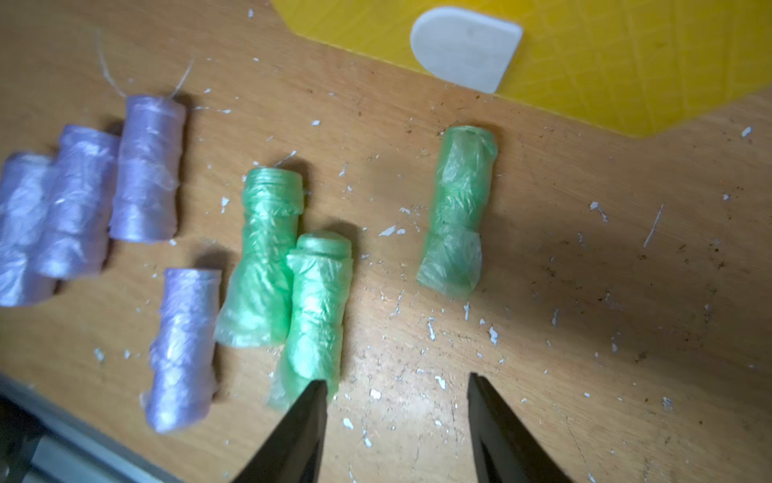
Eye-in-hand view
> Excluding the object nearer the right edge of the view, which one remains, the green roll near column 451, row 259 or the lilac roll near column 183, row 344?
the lilac roll
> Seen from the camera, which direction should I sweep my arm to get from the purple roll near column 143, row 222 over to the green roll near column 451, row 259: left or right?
right
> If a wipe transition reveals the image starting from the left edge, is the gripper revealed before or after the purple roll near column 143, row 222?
after
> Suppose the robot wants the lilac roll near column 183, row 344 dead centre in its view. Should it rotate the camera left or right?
left
